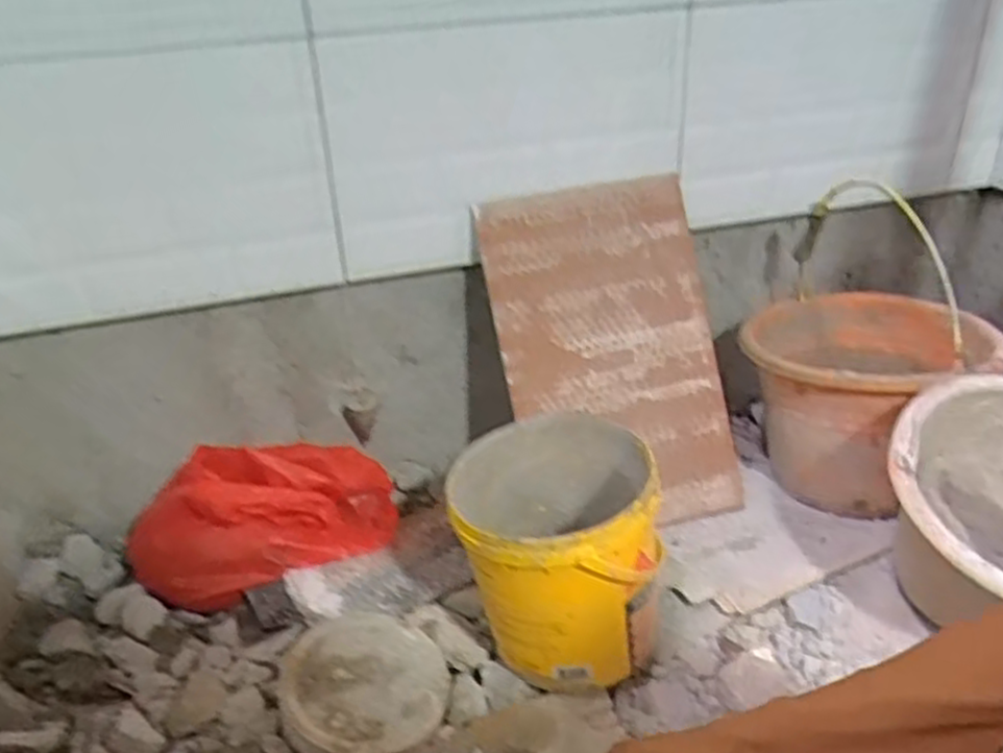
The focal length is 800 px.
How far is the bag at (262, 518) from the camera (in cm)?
86.1
